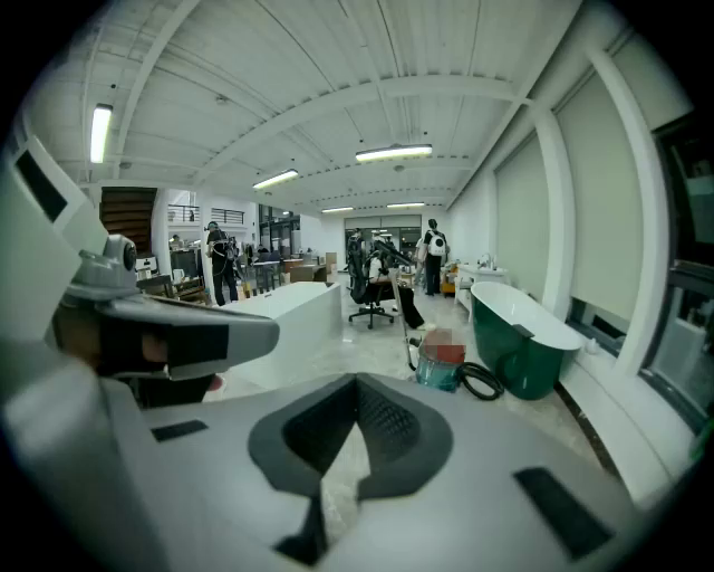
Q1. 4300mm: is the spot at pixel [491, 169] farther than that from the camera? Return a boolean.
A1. False

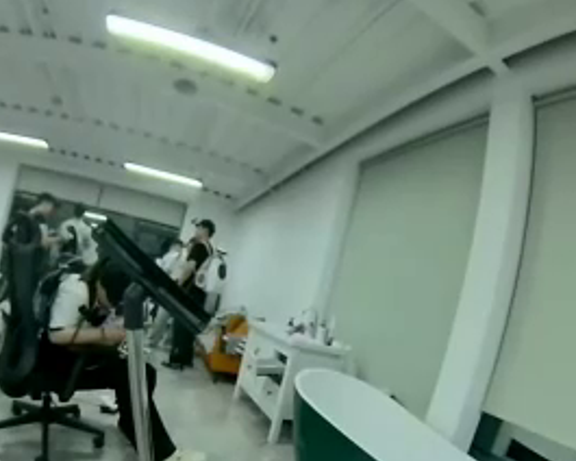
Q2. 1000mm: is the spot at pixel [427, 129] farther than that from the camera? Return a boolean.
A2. True

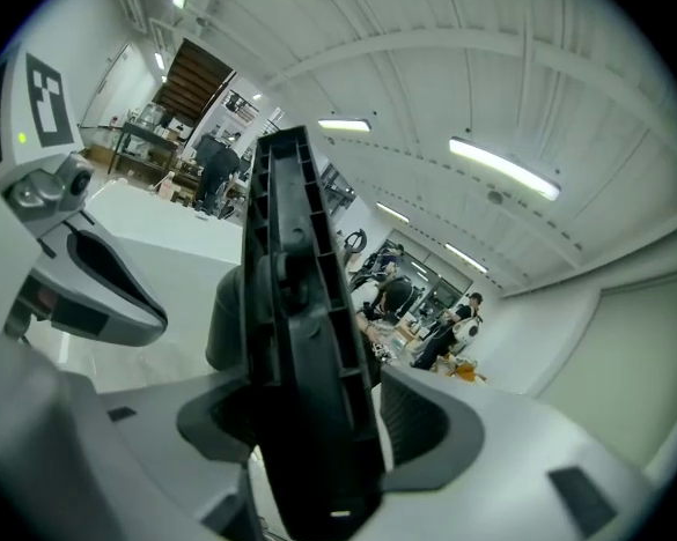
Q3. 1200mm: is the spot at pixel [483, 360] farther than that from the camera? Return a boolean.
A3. True

